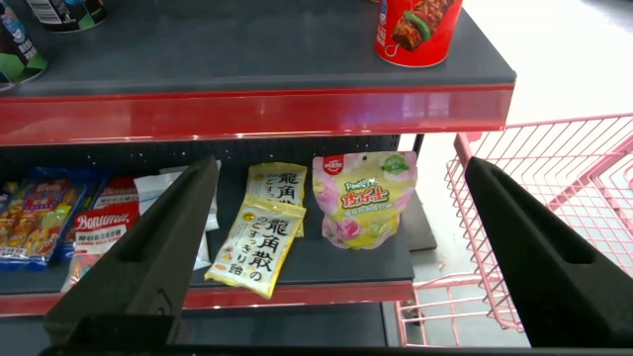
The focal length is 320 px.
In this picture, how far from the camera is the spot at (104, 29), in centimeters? Maybe 34.5 cm.
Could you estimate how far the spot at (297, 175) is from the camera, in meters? Its depth is about 0.754 m.
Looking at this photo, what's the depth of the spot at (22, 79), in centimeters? Estimated at 27.1 cm.
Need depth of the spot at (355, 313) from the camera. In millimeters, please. 945 mm.
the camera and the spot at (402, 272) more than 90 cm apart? No.
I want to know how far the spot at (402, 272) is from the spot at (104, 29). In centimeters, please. My estimate is 60.4 cm.
